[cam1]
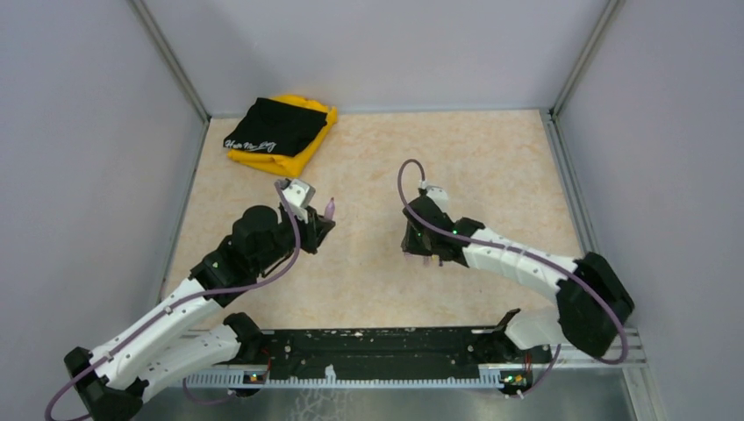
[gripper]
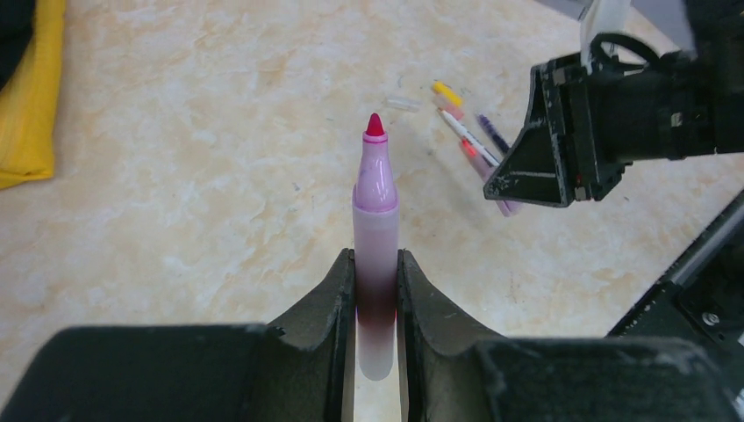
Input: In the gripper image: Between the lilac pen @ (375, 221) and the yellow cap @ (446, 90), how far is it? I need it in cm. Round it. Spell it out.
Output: thirty-nine centimetres
